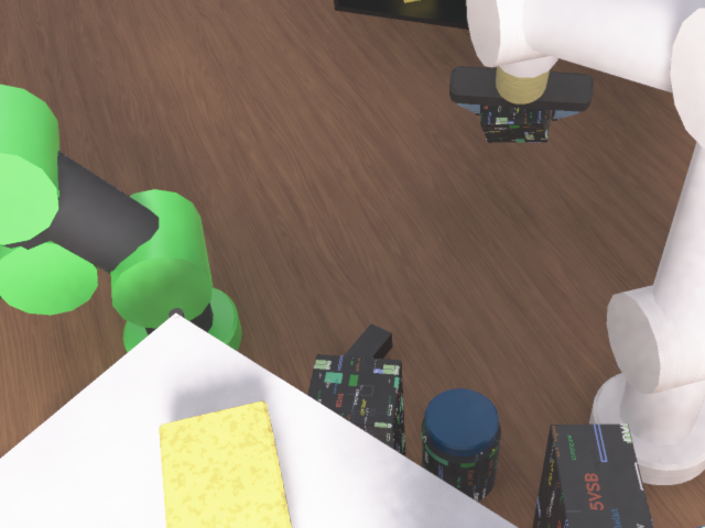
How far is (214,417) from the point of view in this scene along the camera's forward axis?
19.02 inches

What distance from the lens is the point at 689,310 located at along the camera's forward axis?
657mm

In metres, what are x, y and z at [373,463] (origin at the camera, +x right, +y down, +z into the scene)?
(0.013, 0.120, 0.485)

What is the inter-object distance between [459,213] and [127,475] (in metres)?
0.703

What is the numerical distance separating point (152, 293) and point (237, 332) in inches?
5.68

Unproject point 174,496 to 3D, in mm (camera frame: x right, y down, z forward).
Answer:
(-98, 128, 447)

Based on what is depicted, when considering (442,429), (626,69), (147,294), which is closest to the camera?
(626,69)

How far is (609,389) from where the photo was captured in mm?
839

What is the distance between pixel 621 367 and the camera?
748mm

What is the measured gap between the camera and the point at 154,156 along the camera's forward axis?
1.249 m

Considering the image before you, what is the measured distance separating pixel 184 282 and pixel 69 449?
33.9 centimetres

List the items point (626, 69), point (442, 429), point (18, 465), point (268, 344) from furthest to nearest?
1. point (268, 344)
2. point (442, 429)
3. point (626, 69)
4. point (18, 465)

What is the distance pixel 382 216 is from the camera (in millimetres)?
1112

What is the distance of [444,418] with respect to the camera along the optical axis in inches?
29.54

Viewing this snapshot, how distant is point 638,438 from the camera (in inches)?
31.31

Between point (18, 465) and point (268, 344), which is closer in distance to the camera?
point (18, 465)

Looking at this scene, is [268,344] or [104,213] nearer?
[104,213]

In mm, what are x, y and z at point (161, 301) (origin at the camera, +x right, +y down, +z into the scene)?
(-199, 40, 843)

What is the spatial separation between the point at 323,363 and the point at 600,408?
0.320m

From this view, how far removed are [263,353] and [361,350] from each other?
121 mm

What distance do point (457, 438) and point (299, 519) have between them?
0.300 m

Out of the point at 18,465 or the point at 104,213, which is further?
the point at 104,213

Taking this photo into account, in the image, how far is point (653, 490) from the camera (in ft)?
2.601
